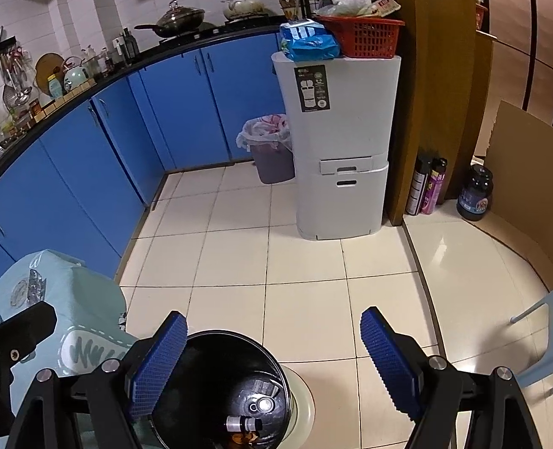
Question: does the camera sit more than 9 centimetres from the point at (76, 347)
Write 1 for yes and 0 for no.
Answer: 1

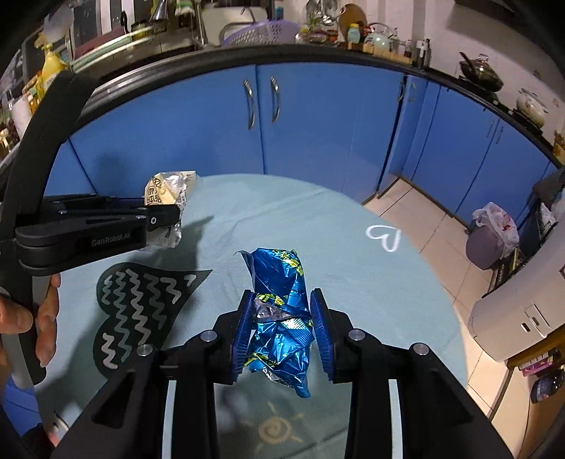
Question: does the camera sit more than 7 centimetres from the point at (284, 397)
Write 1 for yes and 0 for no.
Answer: 1

